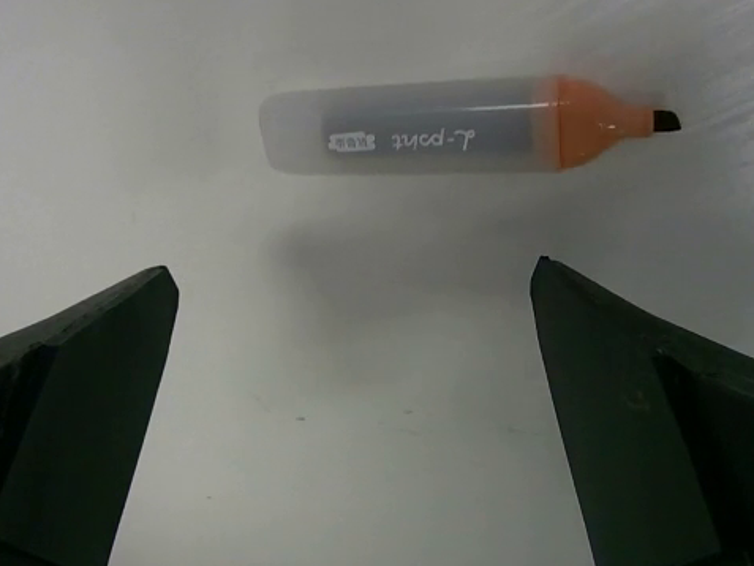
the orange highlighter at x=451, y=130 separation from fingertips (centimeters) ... 5
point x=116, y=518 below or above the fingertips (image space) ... below
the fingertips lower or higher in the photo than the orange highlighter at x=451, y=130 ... lower
